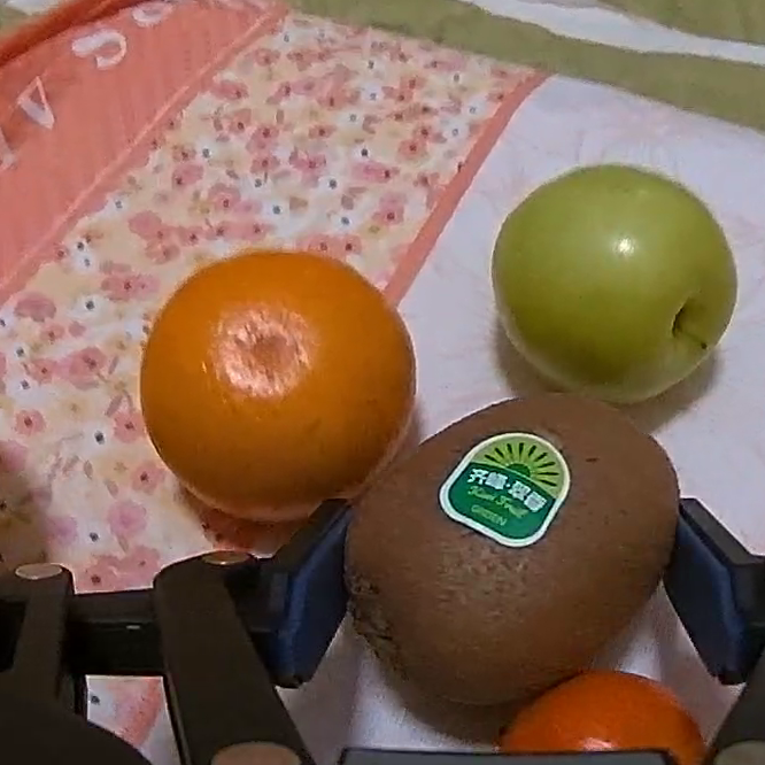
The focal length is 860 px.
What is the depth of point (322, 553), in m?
0.12
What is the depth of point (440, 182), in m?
0.26
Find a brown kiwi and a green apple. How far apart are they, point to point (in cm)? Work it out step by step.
Brown kiwi: pixel (476, 620), depth ~ 11.5 cm
Green apple: pixel (609, 268), depth ~ 18.1 cm
Difference in the image plane ~ 5.9 cm
Depth difference = 18.1 - 11.5 = 6.6 cm
Straight-line distance = sqrt(difference in the image plane**2 + depth difference**2) = sqrt(5.9**2 + 6.6**2) = 8.9 cm
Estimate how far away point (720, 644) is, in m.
0.10
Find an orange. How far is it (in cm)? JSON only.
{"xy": [277, 366], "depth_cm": 16.5}
